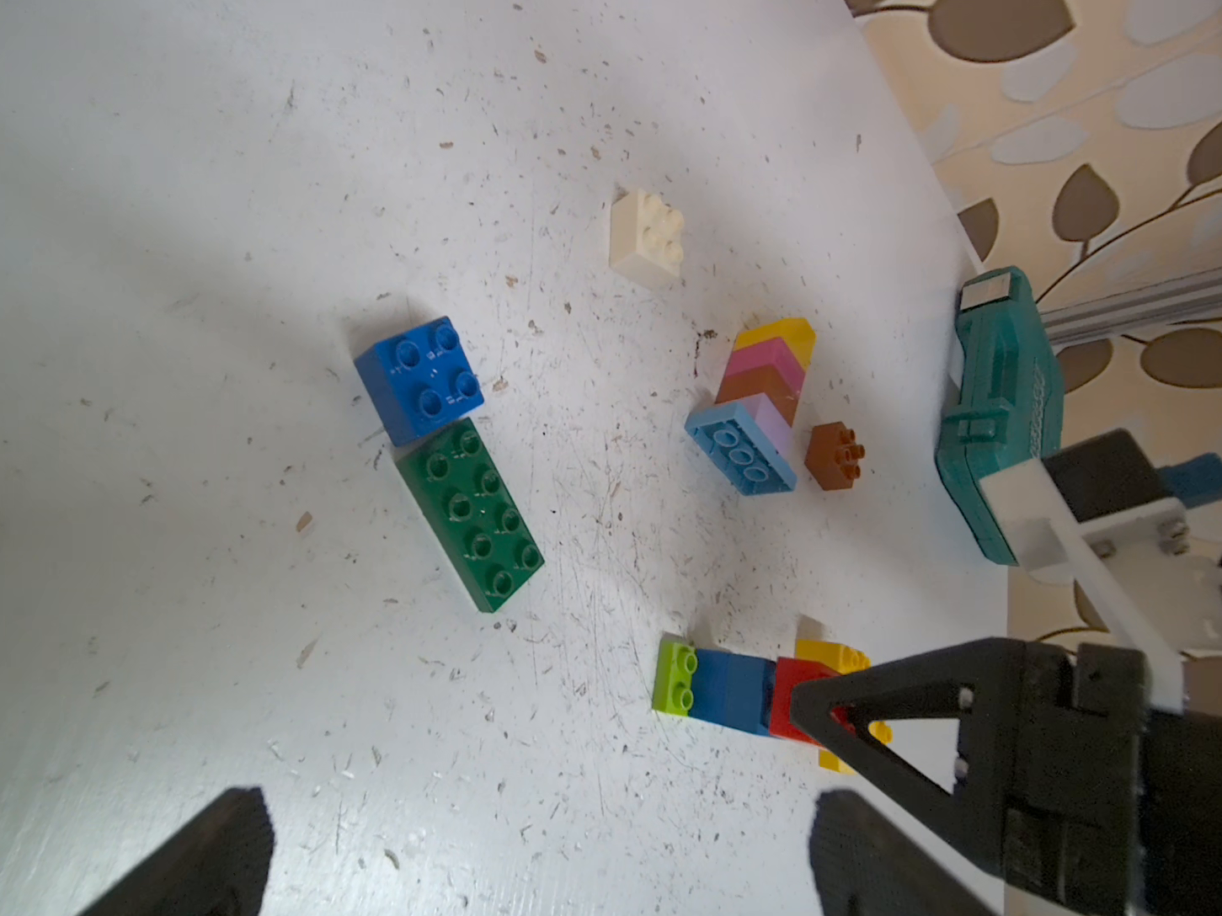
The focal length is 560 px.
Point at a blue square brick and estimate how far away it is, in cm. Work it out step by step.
Pixel: (732, 684)
Opposite edges: (691, 685), (771, 697)
Span in the image = sqrt((771 - 691)**2 + (697 - 685)**2) = 81 px
Physical span ~ 3.8 cm
Distance from the camera = focal length * physical span / span in the image = 560 * 3.8 / 81 = 26.3 cm
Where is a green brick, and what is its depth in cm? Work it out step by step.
Pixel: (451, 474)
Opposite edges: (438, 538), (510, 496)
Span in the image = sqrt((510 - 438)**2 + (538 - 496)**2) = 83 px
Physical span ~ 3.2 cm
Distance from the camera = focal length * physical span / span in the image = 560 * 3.2 / 83 = 21.6 cm
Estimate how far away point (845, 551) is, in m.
0.407
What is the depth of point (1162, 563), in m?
0.190
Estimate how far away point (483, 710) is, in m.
0.217
